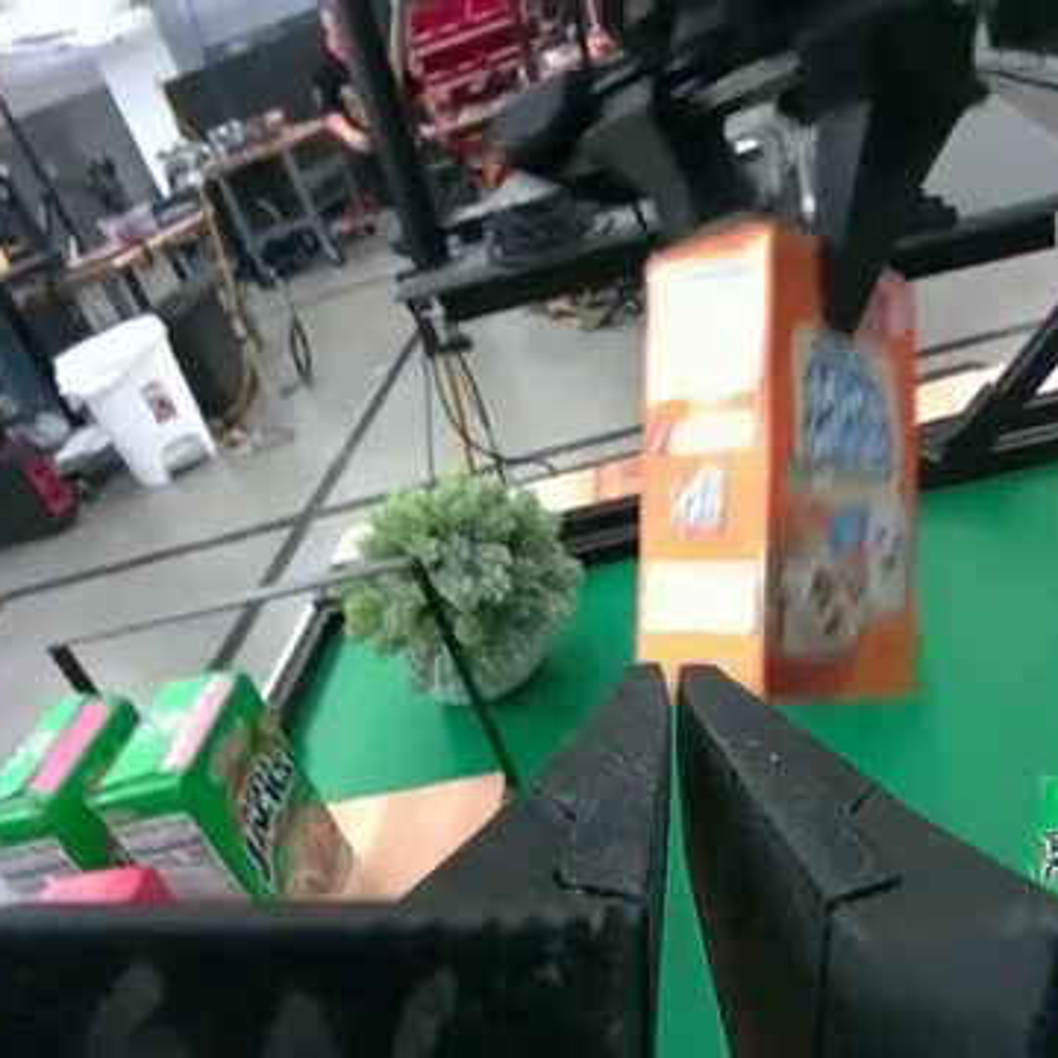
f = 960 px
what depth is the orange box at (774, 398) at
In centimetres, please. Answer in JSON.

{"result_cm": 23.5}

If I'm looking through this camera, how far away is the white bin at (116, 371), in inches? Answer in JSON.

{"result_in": 141.5}

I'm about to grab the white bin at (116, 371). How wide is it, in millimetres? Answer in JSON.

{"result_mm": 349}

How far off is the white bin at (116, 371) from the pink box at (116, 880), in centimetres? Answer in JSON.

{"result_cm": 372.9}

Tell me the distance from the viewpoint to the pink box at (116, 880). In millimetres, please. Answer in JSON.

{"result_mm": 320}

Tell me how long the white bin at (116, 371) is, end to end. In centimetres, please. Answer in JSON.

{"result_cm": 62.6}

